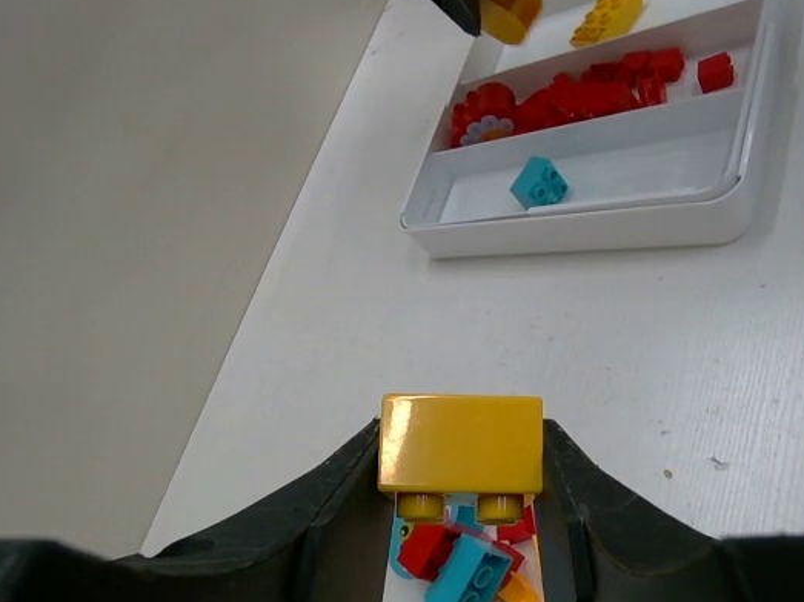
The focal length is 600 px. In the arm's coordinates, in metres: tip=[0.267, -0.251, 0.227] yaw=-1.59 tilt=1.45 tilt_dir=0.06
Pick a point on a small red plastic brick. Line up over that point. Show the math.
Small red plastic brick: pixel (425, 550)
Going straight down, the gripper lands at: (703, 578)
Gap right in the image: about -0.128 m
Gap up in the image: about 0.019 m
Image right, in the arm's axes = (cos(yaw), sin(yaw)) = (cos(-1.59), sin(-1.59)) = (-0.019, -1.000)
Image up, in the arm's axes = (-sin(yaw), cos(yaw)) = (1.000, -0.019)
Move = gap right * image right + gap up * image up = -0.128 * (-0.019, -1.000) + 0.019 * (1.000, -0.019) = (0.021, 0.128) m
Goal = tip + move = (0.267, -0.251) + (0.021, 0.128) = (0.288, -0.123) m
Distance to move = sqrt(0.021^2 + 0.128^2) = 0.130 m
Lined up before moving (within 0.02 m)? 0.130 >= 0.02, so no
